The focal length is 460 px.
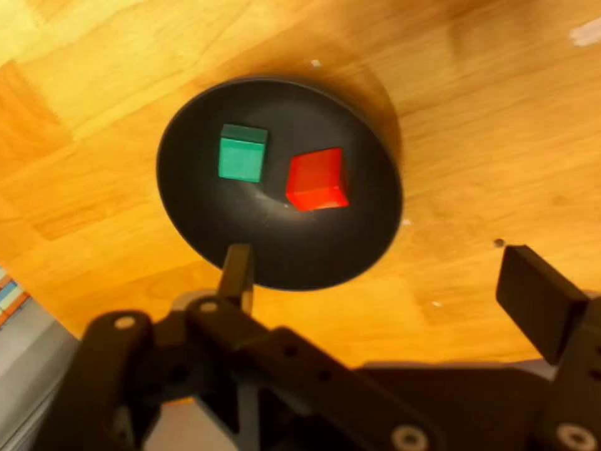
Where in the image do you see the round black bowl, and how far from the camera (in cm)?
[300, 250], 38.1 cm

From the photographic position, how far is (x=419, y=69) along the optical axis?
30.2 centimetres

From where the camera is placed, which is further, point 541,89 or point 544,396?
point 541,89

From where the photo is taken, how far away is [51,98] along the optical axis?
37.8 cm

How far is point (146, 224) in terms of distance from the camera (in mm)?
445

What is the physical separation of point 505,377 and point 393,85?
0.828 ft

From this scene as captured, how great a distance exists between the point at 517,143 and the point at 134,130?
0.29m

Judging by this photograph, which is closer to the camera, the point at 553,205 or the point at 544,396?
the point at 544,396

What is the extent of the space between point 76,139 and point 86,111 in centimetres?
3.3

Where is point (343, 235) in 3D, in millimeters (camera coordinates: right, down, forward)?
(34, 8, 369)

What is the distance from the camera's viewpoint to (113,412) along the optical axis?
80 mm

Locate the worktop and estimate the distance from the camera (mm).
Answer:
(456, 188), 351 mm

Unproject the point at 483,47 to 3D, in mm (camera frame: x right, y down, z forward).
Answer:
(113, -110, 287)

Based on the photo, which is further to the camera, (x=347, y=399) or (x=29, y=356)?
(x=29, y=356)

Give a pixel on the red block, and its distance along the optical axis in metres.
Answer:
(315,178), 0.334 metres

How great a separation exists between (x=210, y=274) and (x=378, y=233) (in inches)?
8.05

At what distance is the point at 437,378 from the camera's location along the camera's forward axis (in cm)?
9.3

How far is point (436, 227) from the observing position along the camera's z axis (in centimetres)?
37.5

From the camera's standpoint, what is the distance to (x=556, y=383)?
0.08m

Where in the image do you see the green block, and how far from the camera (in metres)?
[243, 157], 0.348 metres

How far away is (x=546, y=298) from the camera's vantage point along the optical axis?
5.27 inches
